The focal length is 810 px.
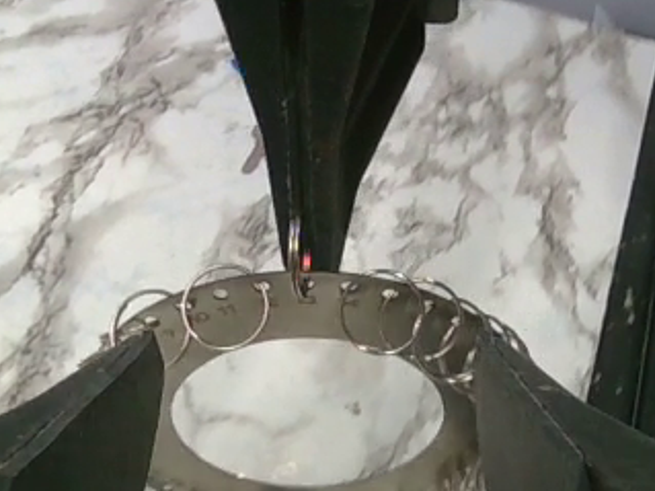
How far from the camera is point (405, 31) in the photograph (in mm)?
225

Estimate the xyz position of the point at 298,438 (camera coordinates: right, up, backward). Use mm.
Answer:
(-14, -92, -383)

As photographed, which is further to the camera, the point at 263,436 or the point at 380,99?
the point at 263,436

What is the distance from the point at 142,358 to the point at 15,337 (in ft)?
0.99

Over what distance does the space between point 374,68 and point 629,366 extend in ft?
0.94

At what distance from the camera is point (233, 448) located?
0.38 m

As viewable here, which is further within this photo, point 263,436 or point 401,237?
point 401,237

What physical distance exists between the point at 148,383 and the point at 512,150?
0.43 m

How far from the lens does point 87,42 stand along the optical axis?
58.5 centimetres

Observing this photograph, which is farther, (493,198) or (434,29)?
(434,29)

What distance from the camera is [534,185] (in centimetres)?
51.6

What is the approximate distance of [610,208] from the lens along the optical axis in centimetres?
50.6

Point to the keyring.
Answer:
(302, 424)

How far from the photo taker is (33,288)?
433 mm

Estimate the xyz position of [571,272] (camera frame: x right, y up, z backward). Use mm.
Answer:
(144, -16, -468)

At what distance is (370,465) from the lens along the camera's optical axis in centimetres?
37.7

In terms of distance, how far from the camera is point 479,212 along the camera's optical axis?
0.50 m

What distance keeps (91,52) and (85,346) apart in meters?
0.26
